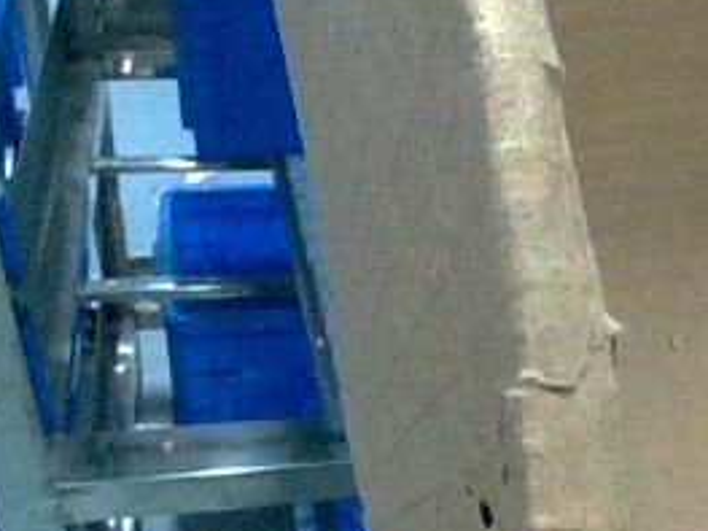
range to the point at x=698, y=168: 0.286 m
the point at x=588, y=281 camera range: 0.072 m
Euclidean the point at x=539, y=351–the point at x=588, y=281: 0.006 m
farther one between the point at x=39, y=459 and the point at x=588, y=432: the point at x=39, y=459
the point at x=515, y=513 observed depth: 0.074 m
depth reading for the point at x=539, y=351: 0.071 m
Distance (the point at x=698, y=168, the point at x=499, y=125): 0.225 m
